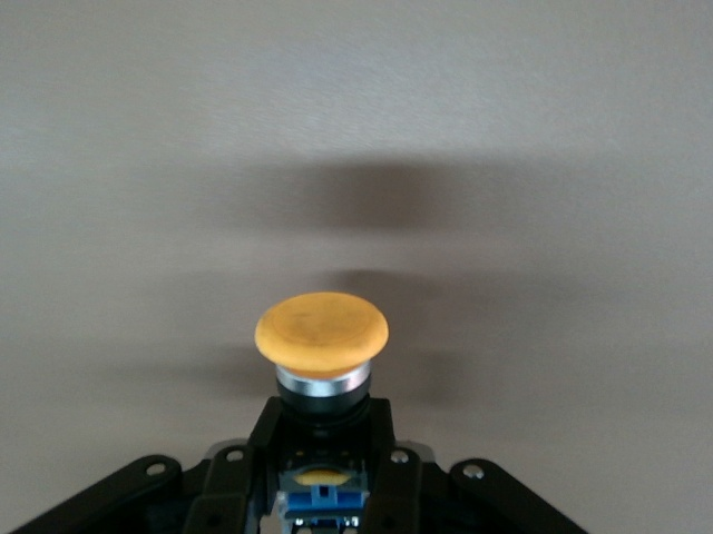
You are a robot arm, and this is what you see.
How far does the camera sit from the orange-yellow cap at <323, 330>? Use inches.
5.2
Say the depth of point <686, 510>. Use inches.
8.4
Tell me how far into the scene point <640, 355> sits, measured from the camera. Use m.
0.195
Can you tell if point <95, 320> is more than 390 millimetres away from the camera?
no
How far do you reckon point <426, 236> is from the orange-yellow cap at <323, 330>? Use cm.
7.7
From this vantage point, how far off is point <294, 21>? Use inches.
6.7
